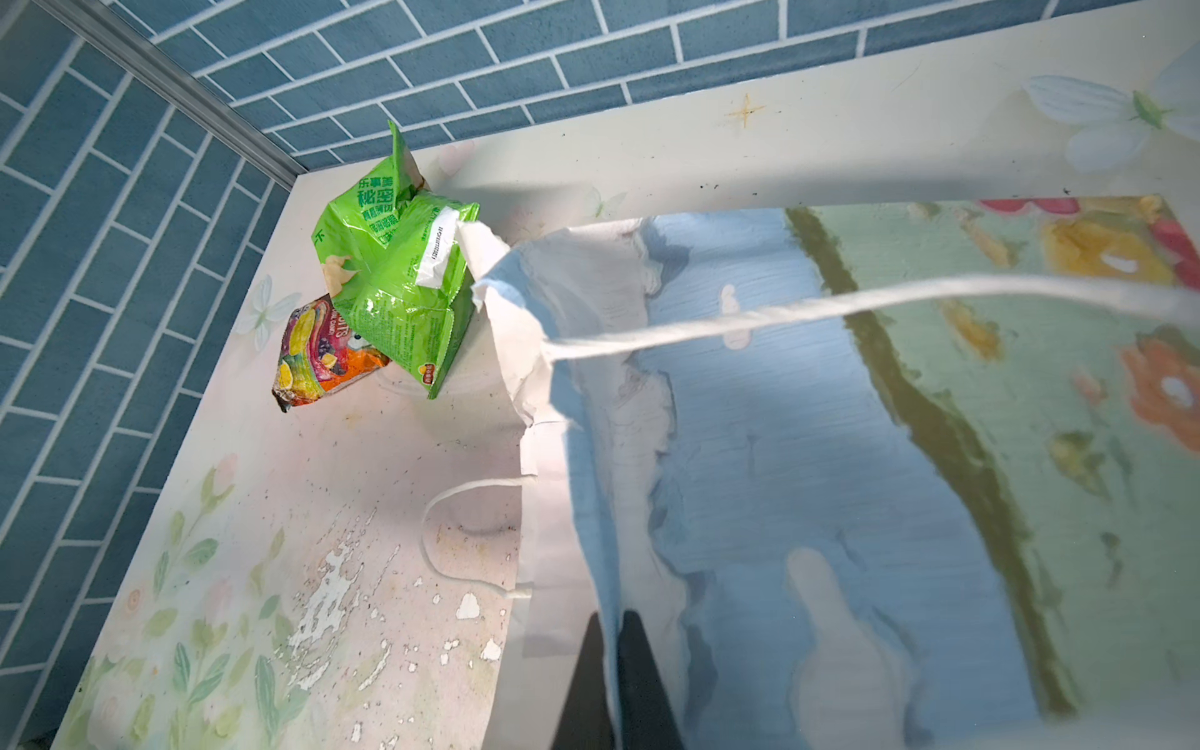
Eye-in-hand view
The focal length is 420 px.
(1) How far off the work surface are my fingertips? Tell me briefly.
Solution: I'd estimate 20.4 centimetres.
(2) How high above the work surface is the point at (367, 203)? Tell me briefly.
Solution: Its height is 9.3 centimetres.
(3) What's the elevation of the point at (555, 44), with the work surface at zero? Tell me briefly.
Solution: Its height is 5.8 centimetres.
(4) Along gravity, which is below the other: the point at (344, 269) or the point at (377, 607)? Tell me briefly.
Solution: The point at (377, 607) is lower.
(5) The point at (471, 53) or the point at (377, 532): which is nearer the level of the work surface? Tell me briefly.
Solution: The point at (377, 532) is lower.
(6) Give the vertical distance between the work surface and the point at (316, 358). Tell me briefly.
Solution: Its height is 4.6 centimetres.
